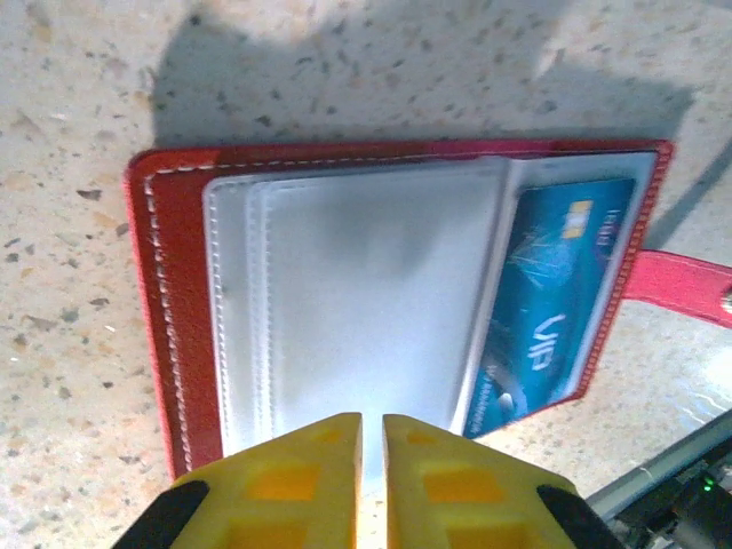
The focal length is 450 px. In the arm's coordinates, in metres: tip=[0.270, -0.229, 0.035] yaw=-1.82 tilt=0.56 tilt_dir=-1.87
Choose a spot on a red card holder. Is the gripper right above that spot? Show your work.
Red card holder: pixel (166, 182)
Going straight down, the gripper lands at: (337, 392)
Error right in the picture: about -0.026 m
Error up in the picture: about 0.054 m
Picture right, in the arm's axes = (cos(yaw), sin(yaw)) = (cos(-1.82), sin(-1.82)) = (-0.247, -0.969)
Picture up, in the arm's axes = (-sin(yaw), cos(yaw)) = (0.969, -0.247)
Move = error right * picture right + error up * picture up = -0.026 * (-0.247, -0.969) + 0.054 * (0.969, -0.247) = (0.059, 0.012) m
Goal = tip + move = (0.270, -0.229) + (0.059, 0.012) = (0.329, -0.217) m
Distance to move = sqrt(0.059^2 + 0.012^2) = 0.060 m
Lined up (within 0.02 m)? 0.060 >= 0.02, so no
